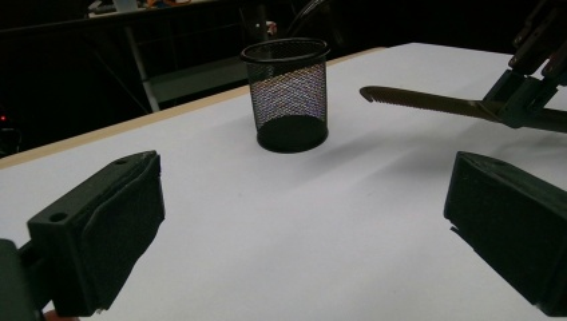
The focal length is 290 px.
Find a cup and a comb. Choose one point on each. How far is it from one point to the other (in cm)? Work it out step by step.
Cup: pixel (288, 94), depth ≈ 27.9 cm
Comb: pixel (421, 102), depth ≈ 24.6 cm
Difference in the image plane ≈ 11.4 cm
Depth difference = 27.9 - 24.6 = 3.3 cm
Straight-line distance = √(difference in the image plane² + depth difference²) = √(11.4² + 3.3²) = 11.9 cm
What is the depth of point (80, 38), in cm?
131.5
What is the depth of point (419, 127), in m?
0.334
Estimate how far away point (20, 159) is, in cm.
37.5
